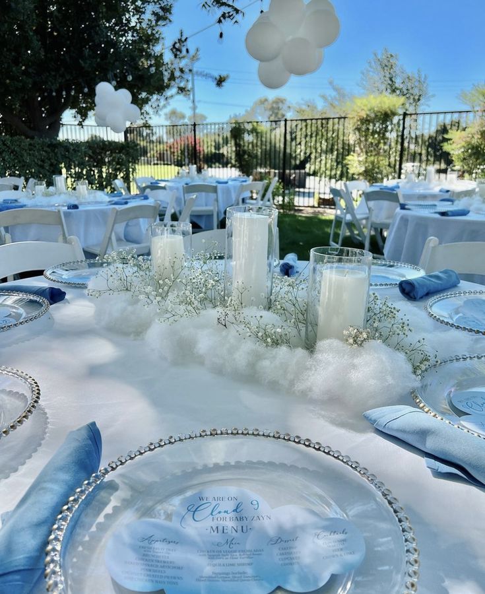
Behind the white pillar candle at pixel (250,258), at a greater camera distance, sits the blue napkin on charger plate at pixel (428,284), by thirty-five centimetres.
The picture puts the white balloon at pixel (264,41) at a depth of four hundred forty-two centimetres.
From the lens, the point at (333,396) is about one hundred forty-three centimetres away.
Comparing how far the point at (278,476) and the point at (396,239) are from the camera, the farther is the point at (396,239).
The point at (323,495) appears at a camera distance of one hundred seventeen centimetres.
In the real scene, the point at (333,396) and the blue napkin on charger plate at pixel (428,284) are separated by seventy-two centimetres, point to point.
